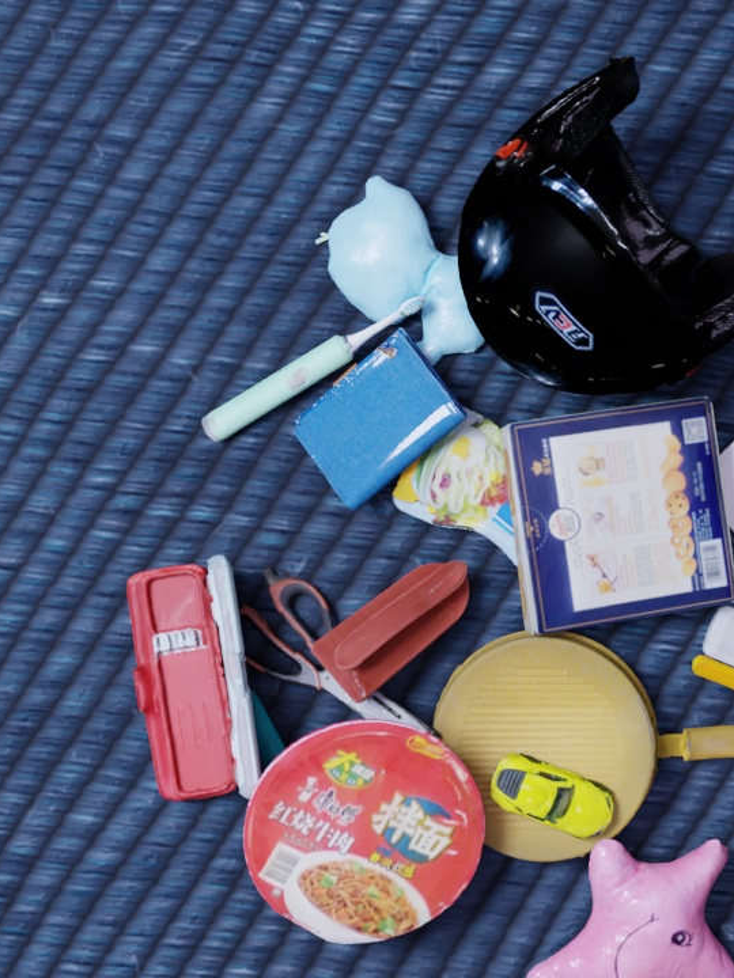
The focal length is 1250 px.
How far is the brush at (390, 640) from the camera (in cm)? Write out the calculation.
Opposite edges: (328, 672), (467, 568)
Actual size parallel to the image plane ≈ 14.6 cm
Size in the image = sqrt((467 - 328)^2 + (672 - 568)^2) = 174 px
Depth = focal length * actual size / size in the image = 1250 * 14.6 / 174 = 104.9 cm
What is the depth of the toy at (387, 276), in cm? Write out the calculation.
Opposite edges: (366, 181), (481, 345)
Actual size parallel to the image plane ≈ 17.7 cm
Size in the image = sqrt((481 - 366)^2 + (345 - 181)^2) = 200 px
Depth = focal length * actual size / size in the image = 1250 * 17.7 / 200 = 110.6 cm
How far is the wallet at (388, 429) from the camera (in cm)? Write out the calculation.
Opposite edges: (318, 467), (436, 373)
Actual size parallel to the image plane ≈ 13.1 cm
Size in the image = sqrt((436 - 318)^2 + (467 - 373)^2) = 151 px
Depth = focal length * actual size / size in the image = 1250 * 13.1 / 151 = 108.4 cm
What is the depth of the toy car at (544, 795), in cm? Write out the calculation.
Opposite edges: (492, 773), (612, 818)
Actual size parallel to the image plane ≈ 10.7 cm
Size in the image = sqrt((612 - 492)^2 + (818 - 773)^2) = 128 px
Depth = focal length * actual size / size in the image = 1250 * 10.7 / 128 = 104.5 cm
